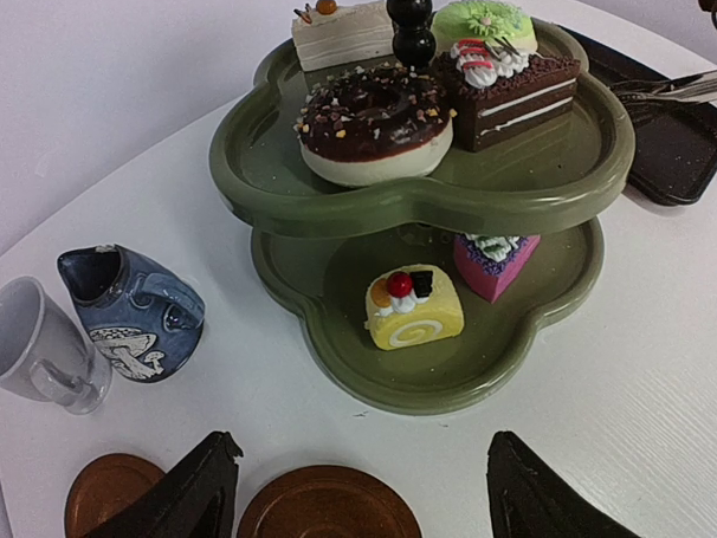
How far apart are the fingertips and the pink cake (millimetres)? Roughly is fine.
188 millimeters
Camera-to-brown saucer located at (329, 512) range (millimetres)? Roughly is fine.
198 millimeters
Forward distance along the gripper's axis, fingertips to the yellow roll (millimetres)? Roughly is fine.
129 millimeters
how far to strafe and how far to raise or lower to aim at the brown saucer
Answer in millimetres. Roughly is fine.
Left: 20 millimeters / down: 135 millimeters
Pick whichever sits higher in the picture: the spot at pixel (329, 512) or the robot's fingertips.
The robot's fingertips
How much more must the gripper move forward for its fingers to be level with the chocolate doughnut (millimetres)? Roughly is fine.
97 millimeters
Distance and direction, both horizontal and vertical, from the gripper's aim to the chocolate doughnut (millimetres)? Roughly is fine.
Right: 4 millimeters / up: 68 millimeters
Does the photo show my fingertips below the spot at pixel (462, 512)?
No
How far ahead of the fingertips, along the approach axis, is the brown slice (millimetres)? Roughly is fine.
111 millimeters
